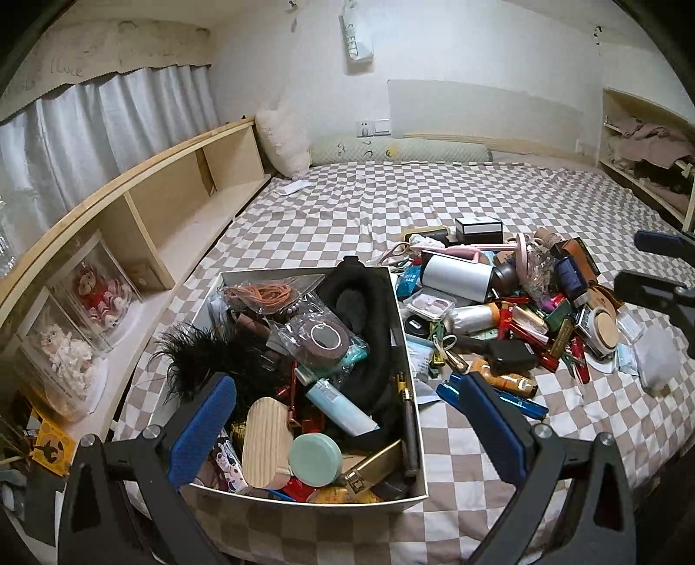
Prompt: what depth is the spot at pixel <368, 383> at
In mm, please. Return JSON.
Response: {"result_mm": 251}

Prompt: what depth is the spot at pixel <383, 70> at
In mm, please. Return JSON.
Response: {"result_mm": 905}

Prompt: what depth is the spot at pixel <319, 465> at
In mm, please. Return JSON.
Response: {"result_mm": 191}

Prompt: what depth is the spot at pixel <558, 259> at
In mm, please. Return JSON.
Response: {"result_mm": 415}

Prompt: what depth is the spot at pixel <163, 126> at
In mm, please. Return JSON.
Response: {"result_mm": 714}

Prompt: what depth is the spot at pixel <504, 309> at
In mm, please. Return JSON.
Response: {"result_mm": 387}

